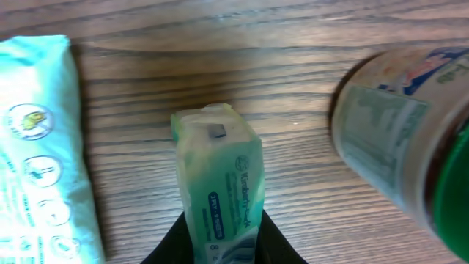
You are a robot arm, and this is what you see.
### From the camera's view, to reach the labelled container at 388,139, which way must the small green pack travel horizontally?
Right.

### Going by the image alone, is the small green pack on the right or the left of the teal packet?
Right.

